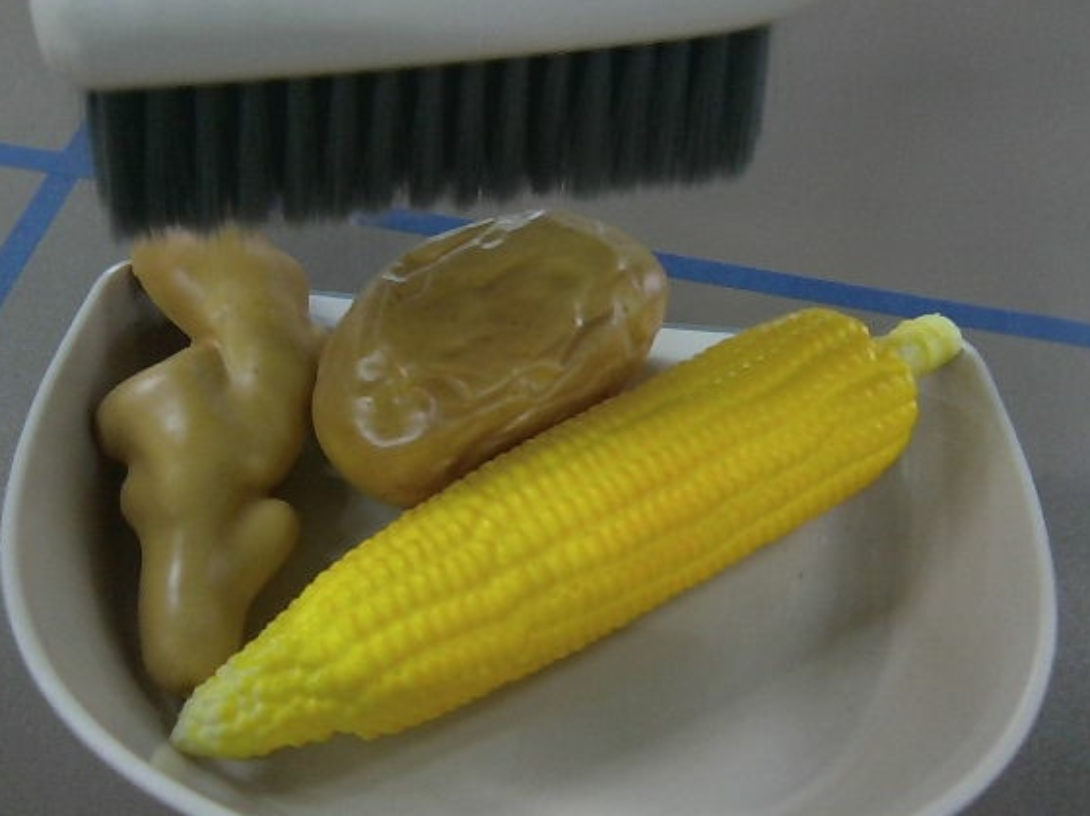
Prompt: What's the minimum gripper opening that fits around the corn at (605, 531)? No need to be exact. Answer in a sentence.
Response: The corn at (605, 531) is approximately 4 cm in width.

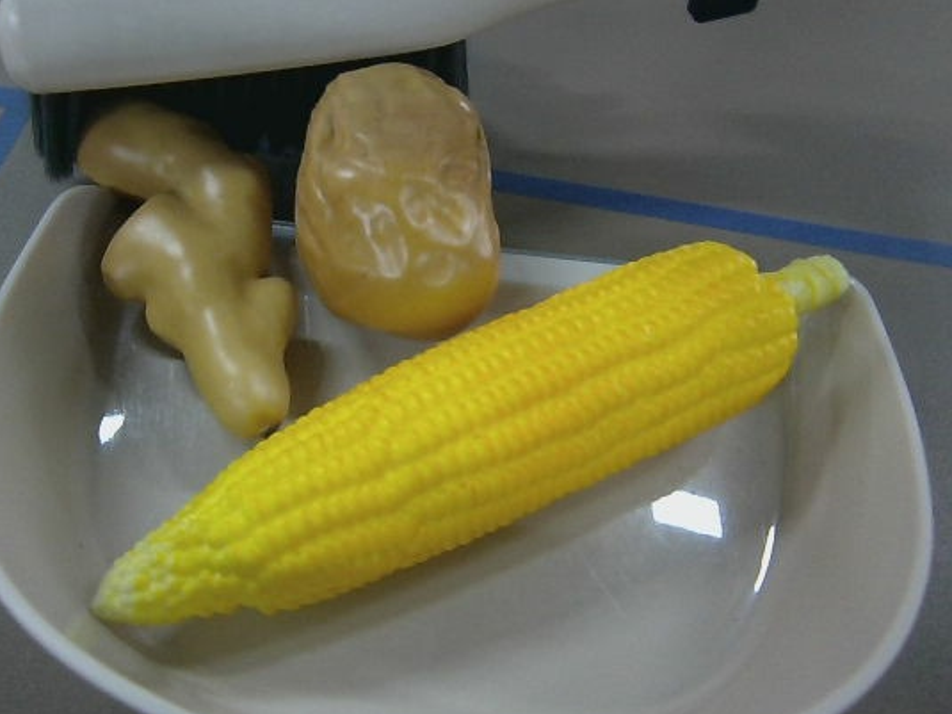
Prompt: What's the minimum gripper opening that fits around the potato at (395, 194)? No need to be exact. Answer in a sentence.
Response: The potato at (395, 194) is approximately 5 cm in width.

